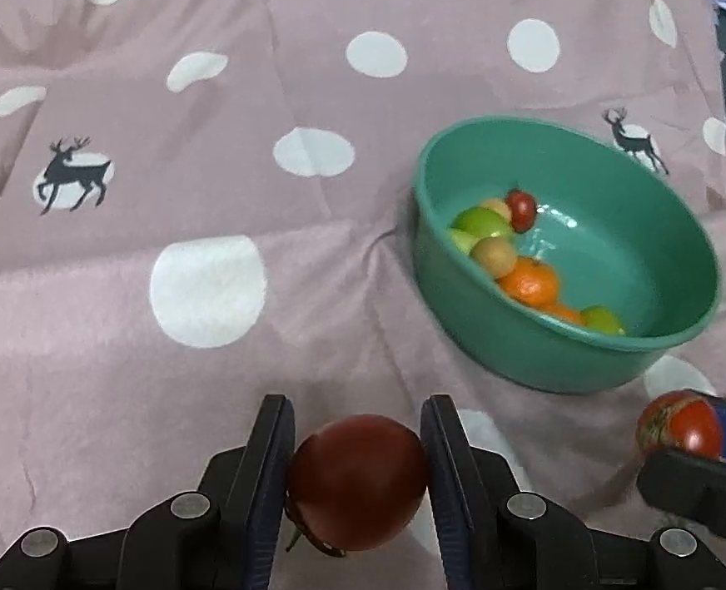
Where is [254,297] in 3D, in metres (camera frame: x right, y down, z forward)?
(-0.063, 0.002, 0.295)

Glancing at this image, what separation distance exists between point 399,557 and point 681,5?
2.380 ft

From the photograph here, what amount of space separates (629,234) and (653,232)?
0.023 metres

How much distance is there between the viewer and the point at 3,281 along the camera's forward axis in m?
0.242

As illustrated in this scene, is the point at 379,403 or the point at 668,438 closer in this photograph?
the point at 668,438

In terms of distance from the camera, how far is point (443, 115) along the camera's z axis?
488 mm

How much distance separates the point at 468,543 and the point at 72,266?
26.4 centimetres

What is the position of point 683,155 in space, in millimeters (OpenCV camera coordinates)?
(410, -175, 547)

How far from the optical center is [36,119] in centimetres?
39.6

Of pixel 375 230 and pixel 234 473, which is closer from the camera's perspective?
pixel 234 473

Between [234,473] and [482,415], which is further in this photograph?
[482,415]

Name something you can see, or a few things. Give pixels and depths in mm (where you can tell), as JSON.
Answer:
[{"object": "dark red tomato", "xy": [360, 483], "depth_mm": 100}, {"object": "green bowl", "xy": [688, 324]}]

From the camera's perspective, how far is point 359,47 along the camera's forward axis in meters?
0.528

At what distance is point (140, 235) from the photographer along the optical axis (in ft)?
1.038

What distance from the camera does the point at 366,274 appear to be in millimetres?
300

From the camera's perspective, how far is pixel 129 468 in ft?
0.717

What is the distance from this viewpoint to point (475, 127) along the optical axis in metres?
0.337

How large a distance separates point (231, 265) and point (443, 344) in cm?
12.8
